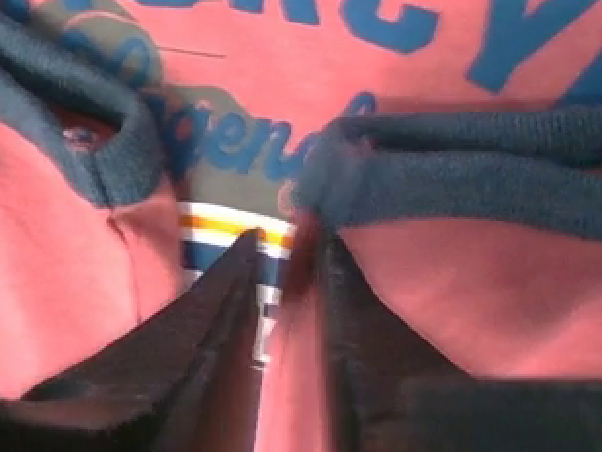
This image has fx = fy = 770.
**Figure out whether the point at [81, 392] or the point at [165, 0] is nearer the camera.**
Measured from the camera, the closer of the point at [165, 0] and the point at [81, 392] is the point at [81, 392].

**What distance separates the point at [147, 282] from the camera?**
In this image, the depth of the point at [147, 282] is roughly 0.177 metres.

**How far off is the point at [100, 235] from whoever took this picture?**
The camera is separated from the point at [100, 235] by 0.175 metres.

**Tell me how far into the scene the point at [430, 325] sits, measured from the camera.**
Looking through the camera, the point at [430, 325] is about 0.162 metres away.

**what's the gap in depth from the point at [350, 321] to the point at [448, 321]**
The distance from the camera to the point at [448, 321] minus the distance to the point at [350, 321] comes out to 0.062 metres.

